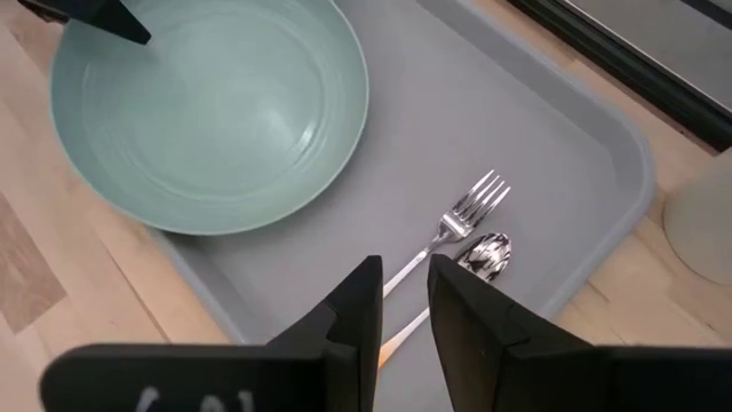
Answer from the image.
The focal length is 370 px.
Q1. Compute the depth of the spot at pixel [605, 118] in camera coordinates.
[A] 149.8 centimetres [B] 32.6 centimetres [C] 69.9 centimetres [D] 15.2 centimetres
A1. [B] 32.6 centimetres

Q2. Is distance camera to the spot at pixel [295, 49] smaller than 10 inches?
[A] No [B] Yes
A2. [A] No

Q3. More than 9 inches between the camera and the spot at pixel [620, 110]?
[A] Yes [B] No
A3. [A] Yes

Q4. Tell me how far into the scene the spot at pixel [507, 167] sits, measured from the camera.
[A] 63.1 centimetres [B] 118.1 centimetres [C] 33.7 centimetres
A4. [C] 33.7 centimetres

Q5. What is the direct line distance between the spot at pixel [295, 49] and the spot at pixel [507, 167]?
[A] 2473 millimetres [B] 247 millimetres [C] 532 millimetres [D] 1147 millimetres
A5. [B] 247 millimetres

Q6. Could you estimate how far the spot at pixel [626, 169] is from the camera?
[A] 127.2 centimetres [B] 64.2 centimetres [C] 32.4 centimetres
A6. [C] 32.4 centimetres

